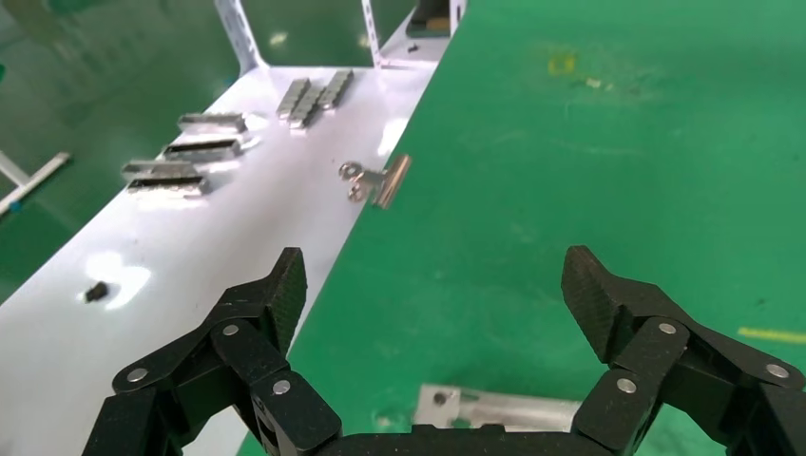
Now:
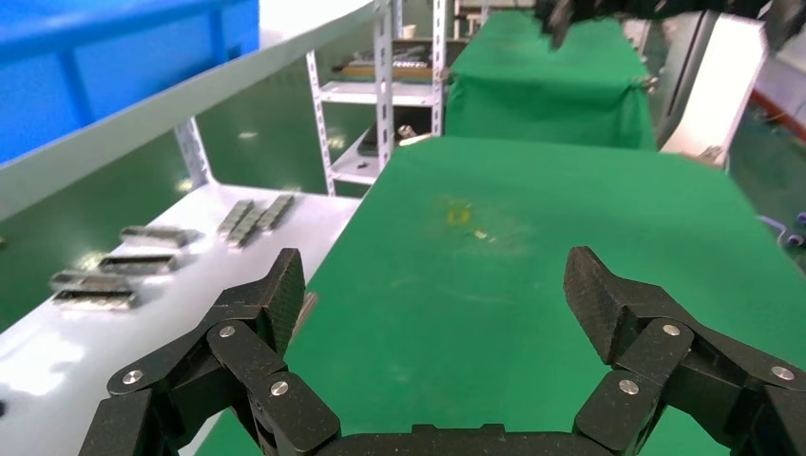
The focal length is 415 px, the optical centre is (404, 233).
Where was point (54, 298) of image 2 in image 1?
[128, 188]
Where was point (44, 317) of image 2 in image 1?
[122, 206]
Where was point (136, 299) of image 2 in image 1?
[207, 184]
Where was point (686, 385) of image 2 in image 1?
on the gripper
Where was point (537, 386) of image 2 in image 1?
[696, 241]
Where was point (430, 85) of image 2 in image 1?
out of view
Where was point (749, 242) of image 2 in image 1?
out of view
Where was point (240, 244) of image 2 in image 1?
[304, 124]
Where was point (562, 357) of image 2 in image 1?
[723, 209]
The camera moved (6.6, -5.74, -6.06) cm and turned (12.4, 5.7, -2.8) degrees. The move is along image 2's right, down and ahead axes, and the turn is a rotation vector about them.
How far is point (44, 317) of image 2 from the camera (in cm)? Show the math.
Match in image 1: (122, 206)
Lens distortion: small
Corrected for the turn = (122, 206) rotated by (-12.4, -5.7, 2.8) degrees = (55, 282)
Disparity in y = 282 - 317 = -35 px
Pixels from centre = 282 - 233 = 49 px
Depth = (focal length · move down - pixels from centre · move ahead) / disparity = (415 · (-5.74) - 49 · (-6.06)) / (-35) = (-2382.1 - (-296.94)) / (-35) = -2085.16 / (-35) = 59.6 cm
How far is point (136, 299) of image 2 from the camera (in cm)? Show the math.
Match in image 1: (207, 184)
Lens distortion: small
Corrected for the turn = (207, 184) rotated by (-12.4, -5.7, 2.8) degrees = (155, 263)
Disparity in y = 263 - 299 = -36 px
Pixels from centre = 263 - 233 = 30 px
Depth = (focal length · move down - pixels from centre · move ahead) / disparity = (415 · (-5.74) - 30 · (-6.06)) / (-36) = (-2382.1 - (-181.8)) / (-36) = -2200.3 / (-36) = 61.1 cm
